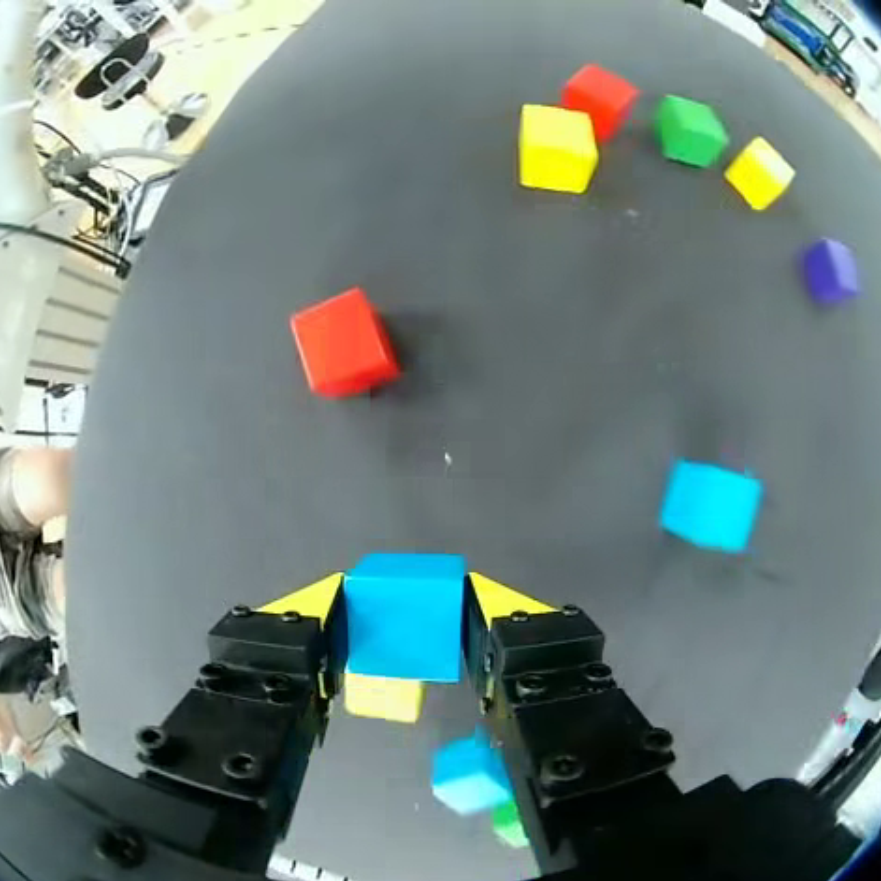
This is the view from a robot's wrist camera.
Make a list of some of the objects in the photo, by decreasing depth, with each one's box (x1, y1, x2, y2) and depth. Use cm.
- red cube: [290, 288, 400, 398], 13.4 cm
- yellow cube: [344, 670, 425, 724], 13.1 cm
- yellow cube: [518, 105, 599, 193], 12.6 cm

